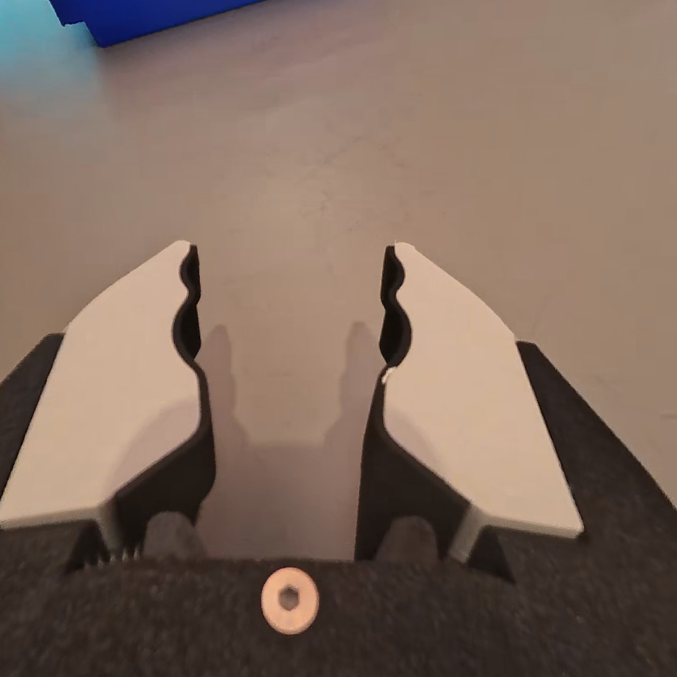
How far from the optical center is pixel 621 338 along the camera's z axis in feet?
0.69

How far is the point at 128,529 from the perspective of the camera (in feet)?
0.22

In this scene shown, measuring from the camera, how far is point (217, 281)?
0.23m

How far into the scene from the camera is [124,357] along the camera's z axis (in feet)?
0.27

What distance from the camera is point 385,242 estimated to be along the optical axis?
0.790 ft

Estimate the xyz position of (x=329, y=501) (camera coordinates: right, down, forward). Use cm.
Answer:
(-0.5, 5.9, 18.4)

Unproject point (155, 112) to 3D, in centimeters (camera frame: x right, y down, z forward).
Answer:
(-13.4, -16.6, 30.6)

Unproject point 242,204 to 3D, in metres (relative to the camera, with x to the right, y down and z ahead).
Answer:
(-0.057, -0.080, 0.258)

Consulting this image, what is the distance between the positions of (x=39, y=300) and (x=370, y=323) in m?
0.18

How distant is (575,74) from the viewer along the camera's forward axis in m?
0.30

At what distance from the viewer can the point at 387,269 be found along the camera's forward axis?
122 mm

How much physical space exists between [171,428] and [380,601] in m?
0.04

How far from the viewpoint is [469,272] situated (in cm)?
23.0

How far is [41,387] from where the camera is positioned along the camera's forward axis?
0.248ft

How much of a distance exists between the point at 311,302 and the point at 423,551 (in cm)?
17.1
